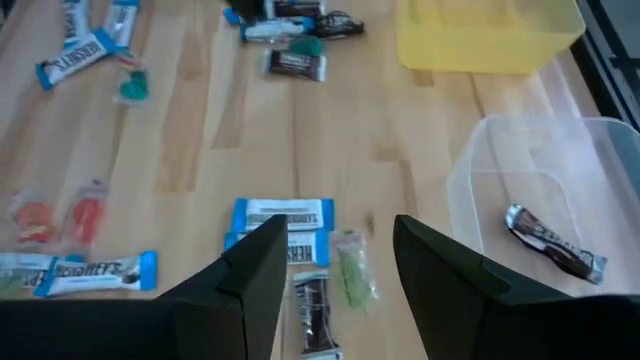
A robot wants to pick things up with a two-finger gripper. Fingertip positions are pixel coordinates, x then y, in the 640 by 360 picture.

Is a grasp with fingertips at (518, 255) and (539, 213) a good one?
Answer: Yes

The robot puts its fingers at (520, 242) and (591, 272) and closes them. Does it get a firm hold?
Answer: No

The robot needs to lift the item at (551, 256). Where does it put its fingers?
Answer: [[534, 265], [553, 227]]

